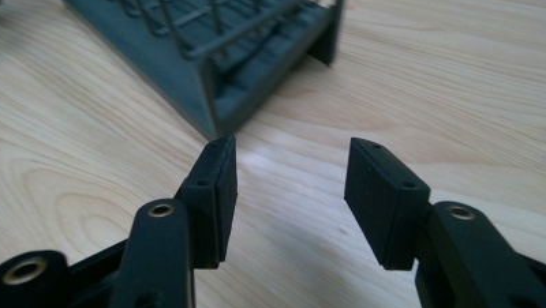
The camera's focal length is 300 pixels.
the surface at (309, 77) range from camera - 19 centimetres
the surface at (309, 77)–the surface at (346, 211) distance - 9 centimetres
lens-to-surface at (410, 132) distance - 16 centimetres
